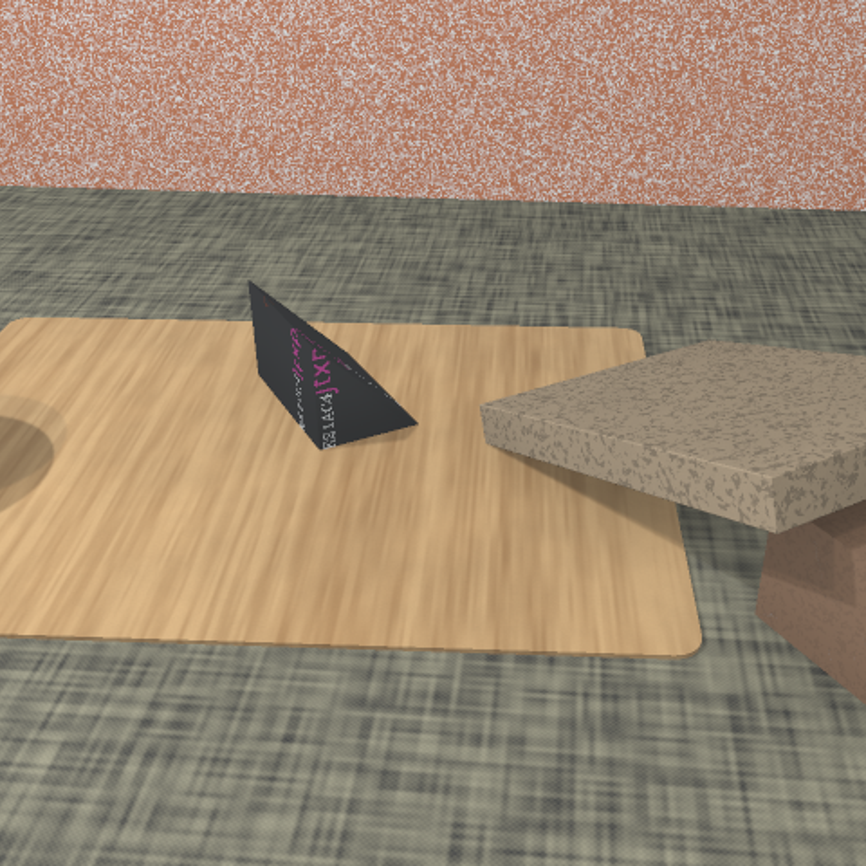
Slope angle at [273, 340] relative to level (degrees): 90
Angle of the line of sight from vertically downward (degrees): 59
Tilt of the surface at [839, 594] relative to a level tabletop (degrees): 90
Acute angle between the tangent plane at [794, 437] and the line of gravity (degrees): 71
